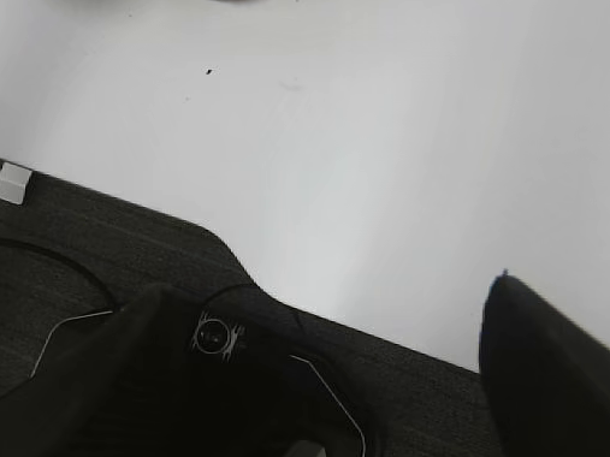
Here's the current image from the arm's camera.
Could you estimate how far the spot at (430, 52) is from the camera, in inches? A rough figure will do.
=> 12 in, roughly.
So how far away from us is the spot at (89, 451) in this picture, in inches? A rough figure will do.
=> Roughly 3 in.
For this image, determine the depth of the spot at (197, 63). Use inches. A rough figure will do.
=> It's 13 in away.
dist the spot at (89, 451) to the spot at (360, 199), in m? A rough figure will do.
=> Around 0.24 m.
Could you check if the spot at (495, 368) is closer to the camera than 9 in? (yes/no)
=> Yes
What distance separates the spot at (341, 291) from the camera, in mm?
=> Roughly 300 mm.
